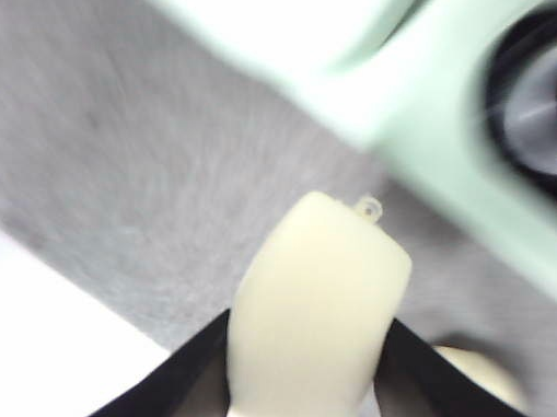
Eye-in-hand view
nearest pick (point (354,74), point (451,348)): Point (354,74)
distance point (223,203) to point (8,271): 5.0 inches
est. distance point (451,348) to point (354,74): 5.5 inches
point (193,325) distance from lens: 9.8 inches
point (514,176) compared to point (8,271), nearer: Point (514,176)
point (514,176) to point (407,127) straight line: 1.4 inches
closest between point (407,127) and point (223,203): Point (407,127)
